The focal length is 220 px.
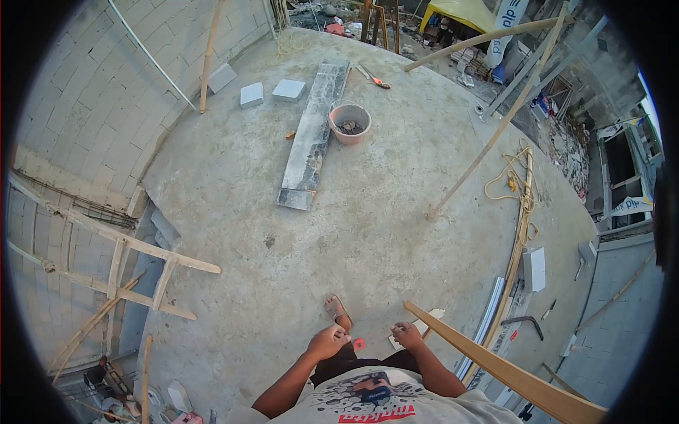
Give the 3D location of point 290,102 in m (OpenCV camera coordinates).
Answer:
(-0.381, -0.910, 1.532)

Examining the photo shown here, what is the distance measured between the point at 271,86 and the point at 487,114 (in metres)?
1.98

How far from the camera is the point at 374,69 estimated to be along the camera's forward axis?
62.05 inches

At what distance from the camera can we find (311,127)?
56.08 inches

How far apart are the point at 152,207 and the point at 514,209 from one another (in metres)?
3.28

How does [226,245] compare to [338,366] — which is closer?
[338,366]

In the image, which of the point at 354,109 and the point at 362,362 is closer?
the point at 362,362

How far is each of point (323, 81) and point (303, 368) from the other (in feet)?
5.89

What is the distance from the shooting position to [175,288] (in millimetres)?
1293

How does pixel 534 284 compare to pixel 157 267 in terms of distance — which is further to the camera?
pixel 157 267

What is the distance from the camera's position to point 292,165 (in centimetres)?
138.6

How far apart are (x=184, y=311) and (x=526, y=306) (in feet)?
8.77

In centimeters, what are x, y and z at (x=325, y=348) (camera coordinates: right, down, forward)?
(-3.3, 34.9, 49.7)

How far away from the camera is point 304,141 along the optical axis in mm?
1414

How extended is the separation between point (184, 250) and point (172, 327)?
26.90 inches

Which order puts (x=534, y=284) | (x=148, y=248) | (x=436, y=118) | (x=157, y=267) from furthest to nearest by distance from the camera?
(x=157, y=267) → (x=436, y=118) → (x=534, y=284) → (x=148, y=248)

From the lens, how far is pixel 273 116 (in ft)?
5.05

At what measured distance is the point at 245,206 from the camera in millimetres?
1421

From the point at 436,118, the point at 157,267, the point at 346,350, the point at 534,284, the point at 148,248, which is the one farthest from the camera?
the point at 157,267

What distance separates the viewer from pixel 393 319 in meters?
1.24

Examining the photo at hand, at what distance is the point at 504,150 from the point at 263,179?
2010 millimetres

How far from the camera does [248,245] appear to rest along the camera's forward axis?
54.18 inches

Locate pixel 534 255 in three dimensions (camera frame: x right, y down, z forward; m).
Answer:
(1.422, 0.283, 1.067)
